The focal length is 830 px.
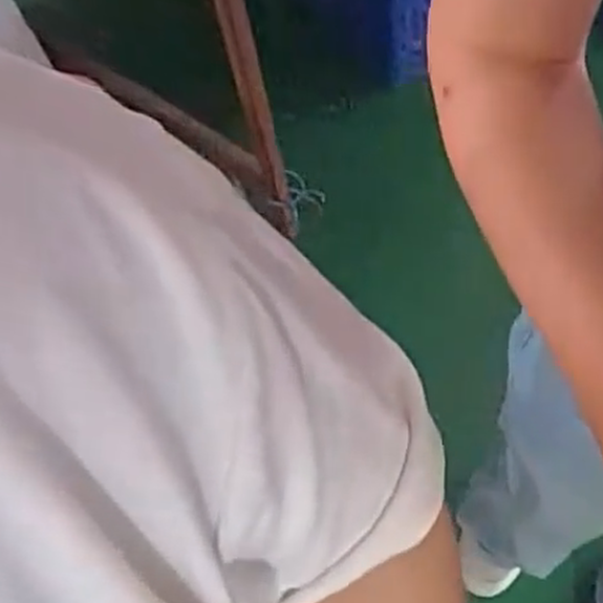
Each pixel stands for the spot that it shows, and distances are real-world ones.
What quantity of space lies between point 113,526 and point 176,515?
1.6cm

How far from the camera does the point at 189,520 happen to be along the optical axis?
7.44 inches

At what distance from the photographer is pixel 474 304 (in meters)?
1.034

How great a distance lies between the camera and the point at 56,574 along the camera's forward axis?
16.6 centimetres

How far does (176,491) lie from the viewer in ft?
0.600

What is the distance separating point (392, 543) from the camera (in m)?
0.299

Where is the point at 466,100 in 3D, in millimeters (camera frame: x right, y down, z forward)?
(78, -93, 390)

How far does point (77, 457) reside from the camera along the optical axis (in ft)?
0.543

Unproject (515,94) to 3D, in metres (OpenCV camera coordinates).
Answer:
(0.100, -0.095, 0.383)

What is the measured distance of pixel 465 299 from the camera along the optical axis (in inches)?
40.84

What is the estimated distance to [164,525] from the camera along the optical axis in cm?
18.4

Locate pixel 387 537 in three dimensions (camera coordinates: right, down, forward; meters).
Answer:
(0.032, 0.087, 0.298)

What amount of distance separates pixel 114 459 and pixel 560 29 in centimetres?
28.9

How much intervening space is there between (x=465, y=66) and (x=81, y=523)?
11.50 inches

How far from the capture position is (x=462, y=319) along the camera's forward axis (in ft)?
3.442

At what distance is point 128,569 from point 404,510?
14.2cm
